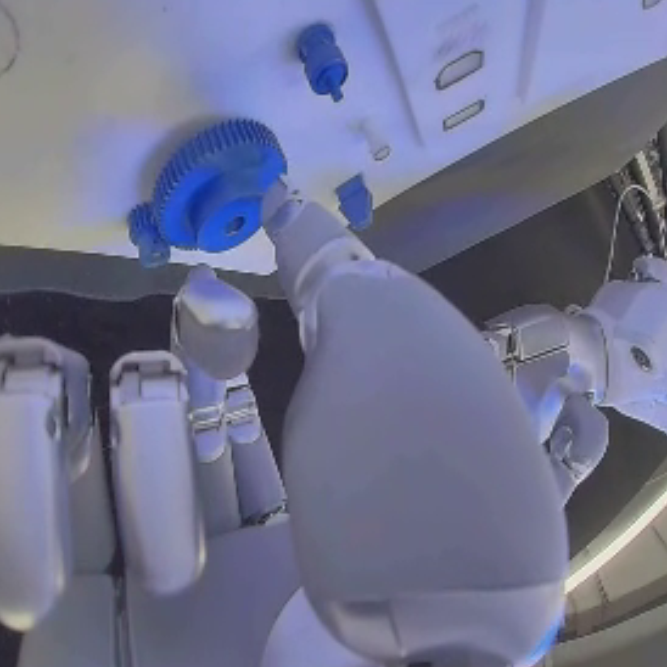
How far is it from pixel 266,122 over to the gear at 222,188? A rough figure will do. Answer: 3 centimetres.
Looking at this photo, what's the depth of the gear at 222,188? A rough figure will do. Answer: 12 centimetres.
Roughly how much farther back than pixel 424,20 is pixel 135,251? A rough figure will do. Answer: 7 centimetres.
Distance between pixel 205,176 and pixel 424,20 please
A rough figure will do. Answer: 9 centimetres.
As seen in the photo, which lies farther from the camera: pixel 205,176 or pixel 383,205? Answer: Pixel 383,205.
